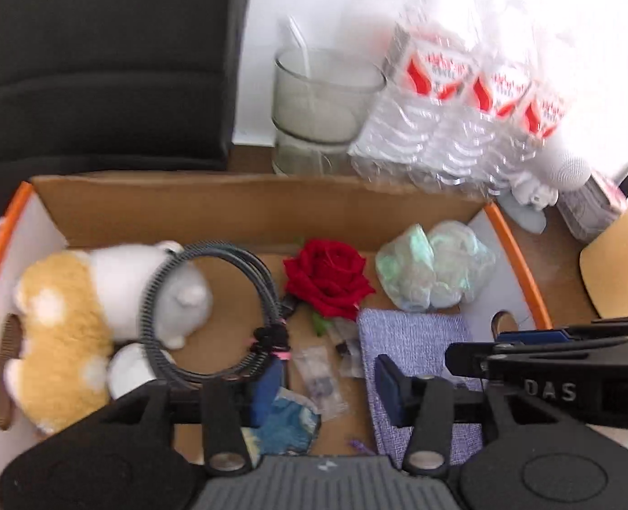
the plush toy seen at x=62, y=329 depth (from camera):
132 mm.
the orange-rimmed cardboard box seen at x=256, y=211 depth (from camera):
208 mm.
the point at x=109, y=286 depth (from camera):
156 mm.
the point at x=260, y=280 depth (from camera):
195 mm.
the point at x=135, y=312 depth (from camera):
161 mm.
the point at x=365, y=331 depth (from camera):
203 mm.
